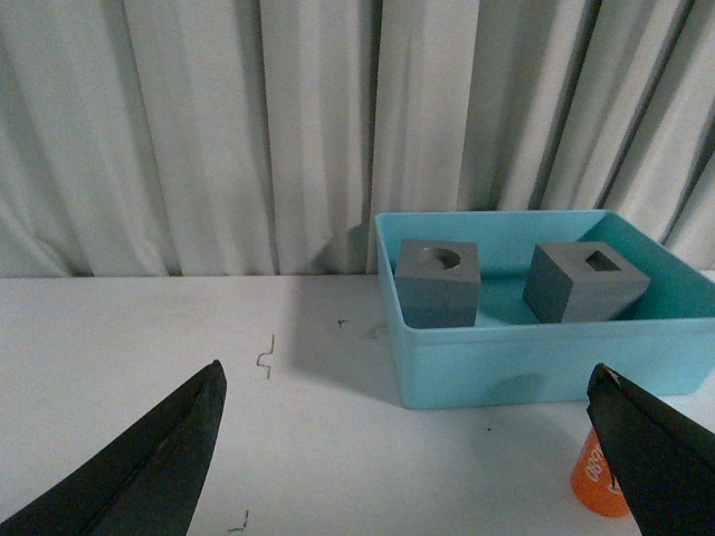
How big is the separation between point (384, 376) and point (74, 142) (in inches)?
17.38

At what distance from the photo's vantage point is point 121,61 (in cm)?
47.5

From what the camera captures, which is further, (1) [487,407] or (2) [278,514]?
(1) [487,407]

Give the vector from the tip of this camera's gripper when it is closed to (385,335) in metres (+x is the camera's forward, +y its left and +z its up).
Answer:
(0.420, -0.025, -0.050)

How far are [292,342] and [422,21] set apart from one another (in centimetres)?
36.8

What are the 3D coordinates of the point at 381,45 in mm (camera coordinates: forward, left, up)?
(468, -26, 242)

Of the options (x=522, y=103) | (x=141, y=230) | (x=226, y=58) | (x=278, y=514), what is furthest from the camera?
(x=141, y=230)

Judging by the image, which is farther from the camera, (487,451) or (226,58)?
(226,58)

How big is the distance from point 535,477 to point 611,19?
462 millimetres

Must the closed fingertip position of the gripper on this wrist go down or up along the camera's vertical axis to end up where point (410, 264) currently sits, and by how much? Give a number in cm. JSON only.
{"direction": "up", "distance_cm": 3.3}

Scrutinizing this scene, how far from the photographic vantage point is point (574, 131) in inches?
20.89

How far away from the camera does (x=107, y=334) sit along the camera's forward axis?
20.52 inches

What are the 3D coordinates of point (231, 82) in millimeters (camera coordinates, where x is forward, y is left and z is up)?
(488, 138, 212)

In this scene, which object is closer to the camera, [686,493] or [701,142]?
[686,493]

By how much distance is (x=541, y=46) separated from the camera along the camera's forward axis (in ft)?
1.571

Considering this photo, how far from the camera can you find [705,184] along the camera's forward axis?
57.9cm

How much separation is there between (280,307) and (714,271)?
639 mm

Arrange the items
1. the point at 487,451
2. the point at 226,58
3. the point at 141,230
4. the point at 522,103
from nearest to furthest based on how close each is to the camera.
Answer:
the point at 487,451, the point at 226,58, the point at 522,103, the point at 141,230

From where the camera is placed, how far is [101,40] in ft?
1.505

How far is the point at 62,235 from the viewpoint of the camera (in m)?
0.595

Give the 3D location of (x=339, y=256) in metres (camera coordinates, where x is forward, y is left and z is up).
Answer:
(0.619, 0.025, 0.025)

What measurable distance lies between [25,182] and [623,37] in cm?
71.4

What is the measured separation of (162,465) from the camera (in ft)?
0.242

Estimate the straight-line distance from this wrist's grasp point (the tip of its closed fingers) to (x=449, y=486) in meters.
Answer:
0.306

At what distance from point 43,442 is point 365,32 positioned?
504mm

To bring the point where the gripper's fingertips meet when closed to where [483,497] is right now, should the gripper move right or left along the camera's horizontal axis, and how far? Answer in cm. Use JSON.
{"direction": "right", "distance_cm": 9.1}

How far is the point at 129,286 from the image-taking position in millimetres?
607
